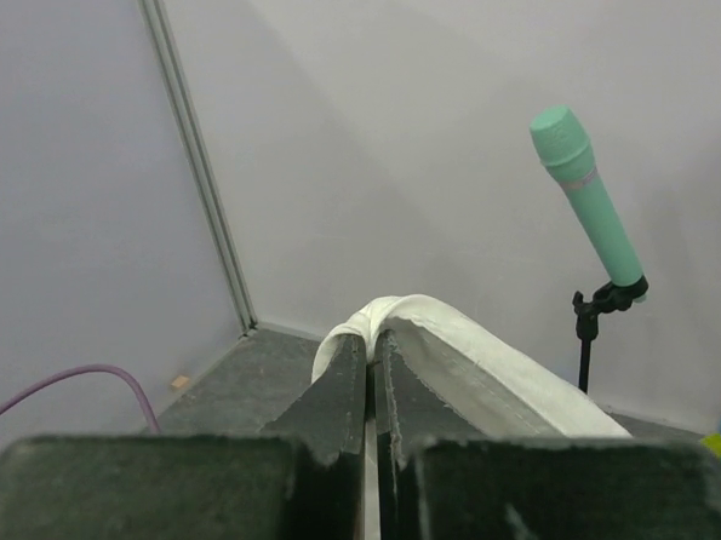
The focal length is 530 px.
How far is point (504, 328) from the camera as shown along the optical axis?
34.53 inches

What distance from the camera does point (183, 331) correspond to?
1.10 m

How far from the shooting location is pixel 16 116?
788 mm

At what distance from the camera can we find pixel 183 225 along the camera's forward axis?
1066 mm

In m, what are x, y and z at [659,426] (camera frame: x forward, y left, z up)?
(0.778, -0.459, -0.241)

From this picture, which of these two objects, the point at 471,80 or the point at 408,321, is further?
the point at 471,80

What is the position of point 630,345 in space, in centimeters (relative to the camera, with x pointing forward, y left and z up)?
(76.9, -40.7, -11.4)

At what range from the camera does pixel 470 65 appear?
0.71 meters

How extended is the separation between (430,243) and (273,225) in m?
0.34

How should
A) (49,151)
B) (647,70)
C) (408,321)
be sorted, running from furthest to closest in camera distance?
(49,151), (647,70), (408,321)

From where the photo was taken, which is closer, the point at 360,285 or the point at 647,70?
the point at 647,70

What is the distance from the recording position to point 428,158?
31.86 inches

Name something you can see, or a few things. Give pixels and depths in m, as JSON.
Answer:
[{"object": "shirt", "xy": [448, 333], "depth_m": 0.142}]

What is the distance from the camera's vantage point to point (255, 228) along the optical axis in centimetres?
108.8

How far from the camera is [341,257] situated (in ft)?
3.28

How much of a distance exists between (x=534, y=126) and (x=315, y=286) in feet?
2.25

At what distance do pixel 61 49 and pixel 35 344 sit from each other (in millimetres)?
468

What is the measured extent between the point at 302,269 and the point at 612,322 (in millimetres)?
586
